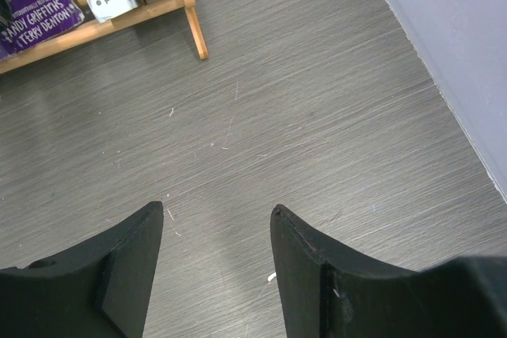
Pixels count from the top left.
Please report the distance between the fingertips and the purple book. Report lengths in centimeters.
35.2
